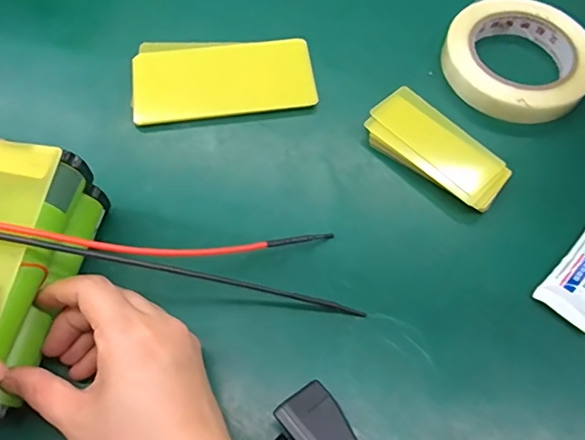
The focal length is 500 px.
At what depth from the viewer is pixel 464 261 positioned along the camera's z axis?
1.108 feet

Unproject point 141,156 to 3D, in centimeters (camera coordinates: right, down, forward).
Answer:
(-11.1, -4.7, 36.9)

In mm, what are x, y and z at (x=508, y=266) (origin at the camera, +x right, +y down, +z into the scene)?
(143, 30, 333)

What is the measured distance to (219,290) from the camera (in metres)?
0.318

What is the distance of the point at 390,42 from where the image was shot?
1.391 feet

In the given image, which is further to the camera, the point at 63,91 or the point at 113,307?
the point at 63,91

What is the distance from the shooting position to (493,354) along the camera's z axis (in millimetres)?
314

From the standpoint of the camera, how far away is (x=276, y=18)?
432 millimetres

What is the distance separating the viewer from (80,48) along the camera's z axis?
16.62 inches

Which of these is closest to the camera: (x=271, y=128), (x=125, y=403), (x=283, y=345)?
(x=125, y=403)

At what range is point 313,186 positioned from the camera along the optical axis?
363 mm

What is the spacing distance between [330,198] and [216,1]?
216 mm

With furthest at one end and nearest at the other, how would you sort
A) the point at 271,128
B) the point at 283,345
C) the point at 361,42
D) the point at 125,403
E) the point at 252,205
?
the point at 361,42 → the point at 271,128 → the point at 252,205 → the point at 283,345 → the point at 125,403

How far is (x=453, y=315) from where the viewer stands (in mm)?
322

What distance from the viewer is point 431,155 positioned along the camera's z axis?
361 mm

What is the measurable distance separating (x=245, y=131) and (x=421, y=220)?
14.6 cm

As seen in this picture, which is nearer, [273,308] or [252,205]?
[273,308]

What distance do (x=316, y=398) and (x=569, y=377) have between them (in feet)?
0.520

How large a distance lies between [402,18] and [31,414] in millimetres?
406

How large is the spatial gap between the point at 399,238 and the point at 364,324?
2.74 inches

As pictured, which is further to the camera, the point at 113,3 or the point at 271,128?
the point at 113,3

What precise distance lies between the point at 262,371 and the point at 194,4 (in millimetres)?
319

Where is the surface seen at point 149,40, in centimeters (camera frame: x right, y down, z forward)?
(-11.9, -14.9, 41.8)
